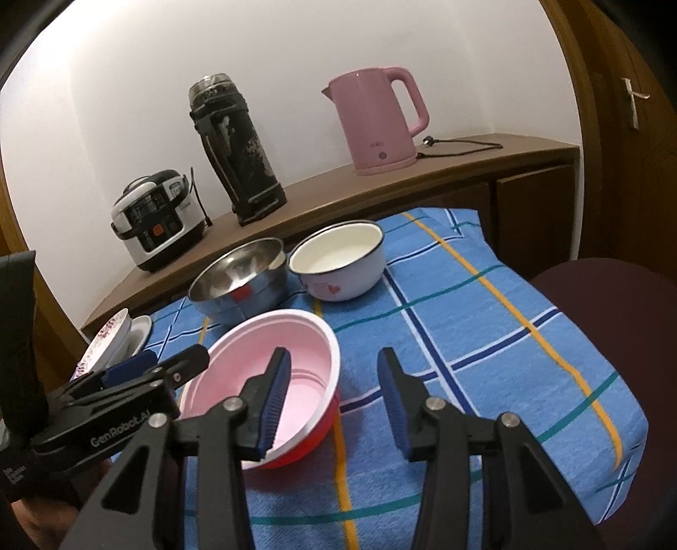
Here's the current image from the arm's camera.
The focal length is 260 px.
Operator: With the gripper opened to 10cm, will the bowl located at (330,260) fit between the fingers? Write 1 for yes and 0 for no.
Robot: 1
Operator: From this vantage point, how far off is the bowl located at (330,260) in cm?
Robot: 32.0
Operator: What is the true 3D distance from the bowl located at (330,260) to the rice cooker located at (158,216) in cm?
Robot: 41.0
